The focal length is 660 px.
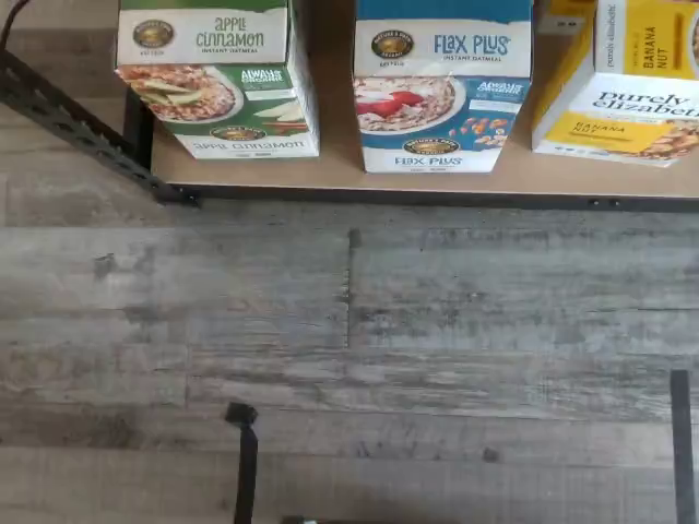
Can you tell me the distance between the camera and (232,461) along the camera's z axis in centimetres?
72.5

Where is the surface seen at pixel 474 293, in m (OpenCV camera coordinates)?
(0.127, 0.021, 0.724)

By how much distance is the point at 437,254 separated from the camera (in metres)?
0.732

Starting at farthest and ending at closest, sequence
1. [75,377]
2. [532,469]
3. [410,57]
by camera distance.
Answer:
[75,377]
[532,469]
[410,57]

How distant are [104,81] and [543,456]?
0.653 metres

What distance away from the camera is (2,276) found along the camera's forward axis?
76.5 centimetres

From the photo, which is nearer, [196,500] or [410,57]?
[410,57]

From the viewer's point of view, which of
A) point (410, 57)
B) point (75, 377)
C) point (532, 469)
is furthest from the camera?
point (75, 377)

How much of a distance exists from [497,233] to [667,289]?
0.189 m

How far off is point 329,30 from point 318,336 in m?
0.327

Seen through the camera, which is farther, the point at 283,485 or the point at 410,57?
the point at 283,485

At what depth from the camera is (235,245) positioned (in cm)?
75.0

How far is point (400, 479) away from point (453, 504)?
0.062 metres

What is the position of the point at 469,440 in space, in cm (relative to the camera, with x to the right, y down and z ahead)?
(11.8, 17.9, 70.8)

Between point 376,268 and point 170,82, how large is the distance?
1.049 ft

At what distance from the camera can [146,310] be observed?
2.457 feet

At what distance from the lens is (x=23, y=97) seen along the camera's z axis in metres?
0.447

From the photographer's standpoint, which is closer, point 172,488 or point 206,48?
point 206,48

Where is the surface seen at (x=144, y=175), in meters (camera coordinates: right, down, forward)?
(-0.203, -0.093, 0.626)

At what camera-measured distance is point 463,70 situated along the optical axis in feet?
1.509

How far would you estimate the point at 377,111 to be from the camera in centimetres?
51.6

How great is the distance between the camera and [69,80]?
782mm

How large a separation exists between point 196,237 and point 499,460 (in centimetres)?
41.6
